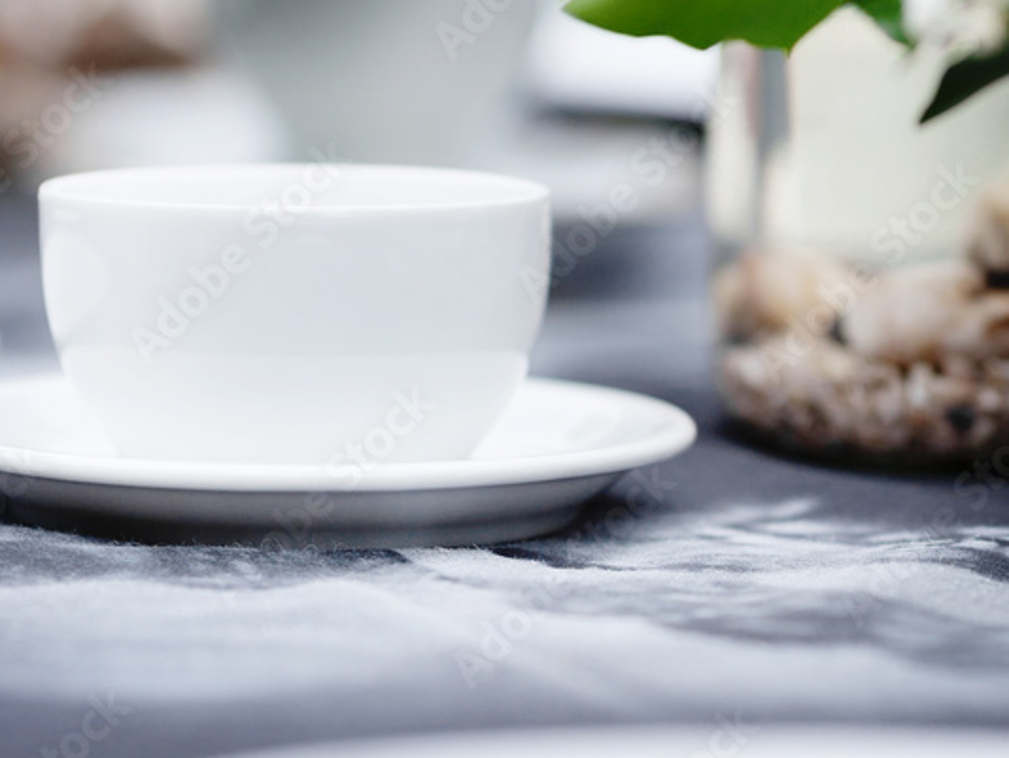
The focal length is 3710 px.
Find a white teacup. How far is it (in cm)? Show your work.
Pixel: (293, 307)
Edge pixels: (48, 303), (539, 310)
Apparent size = sqrt((539 - 48)**2 + (310 - 303)**2) = 491 px
Real size ~ 9.7 cm
Depth = focal length * real size / apparent size = 3710 * 9.7 / 491 = 73.3 cm
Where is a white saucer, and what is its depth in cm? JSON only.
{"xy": [301, 494], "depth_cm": 71.1}
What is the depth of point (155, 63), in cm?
143.8
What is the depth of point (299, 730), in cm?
63.7
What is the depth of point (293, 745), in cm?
63.1
